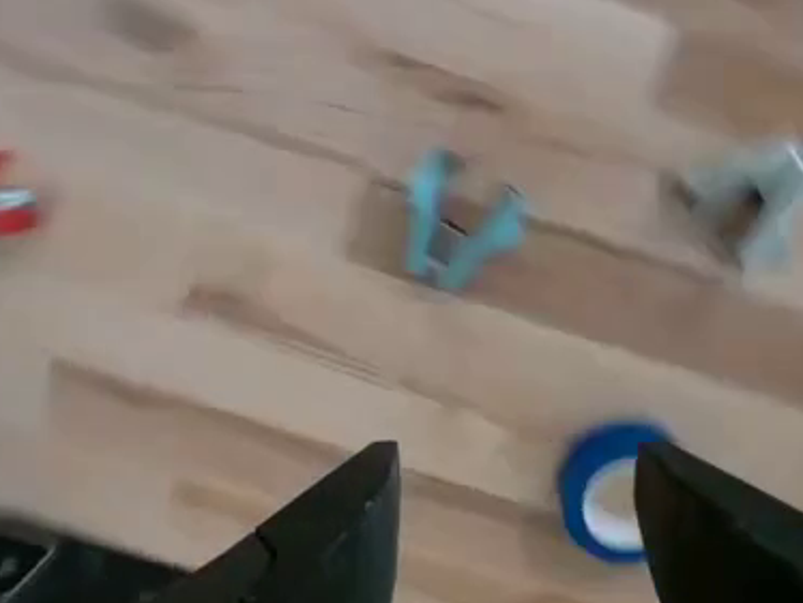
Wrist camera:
Question: How much approach distance remains between the fingertips and the blue tape roll at pixel (604, 451)? I need it in m.
Answer: 0.194 m.

Question: Looking at the image, how far left or right of the fingertips is the blue tape roll at pixel (604, 451)? I need it in m.
Answer: Right by 0.057 m.

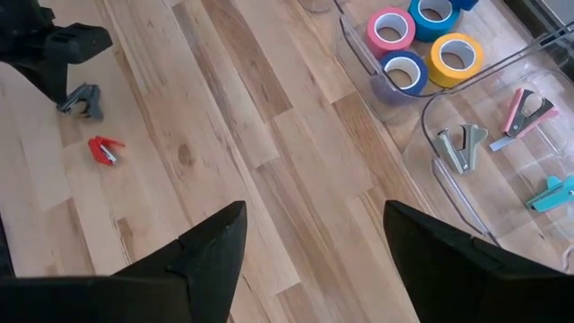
Question: How much approach distance remains between the fingertips and the teal staple remover at pixel (557, 196)? I need it in m.
Answer: 0.176 m.

Question: Looking at the image, how far left or right of the fingertips is the teal staple remover at pixel (557, 196)? I need it in m.
Answer: Right by 0.270 m.

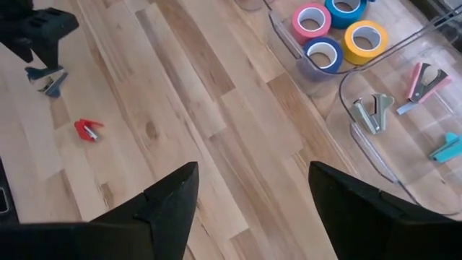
Question: How much approach distance remains between the fingertips and the teal staple remover at pixel (450, 151)? I need it in m.
Answer: 0.178 m.

Question: Looking at the image, how far left or right of the fingertips is the teal staple remover at pixel (450, 151)? I need it in m.
Answer: Right by 0.270 m.

